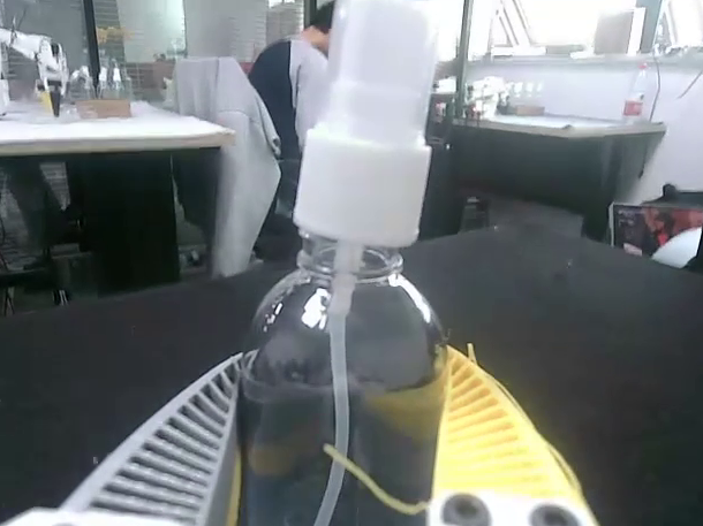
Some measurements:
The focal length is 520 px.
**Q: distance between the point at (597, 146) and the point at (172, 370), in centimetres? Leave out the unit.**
177.3

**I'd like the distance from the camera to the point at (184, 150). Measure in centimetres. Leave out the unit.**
113.2

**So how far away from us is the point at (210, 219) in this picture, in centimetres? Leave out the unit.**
123.9

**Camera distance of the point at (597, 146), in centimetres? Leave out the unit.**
173.2

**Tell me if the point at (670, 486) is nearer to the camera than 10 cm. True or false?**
False.

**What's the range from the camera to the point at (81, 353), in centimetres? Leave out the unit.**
26.5

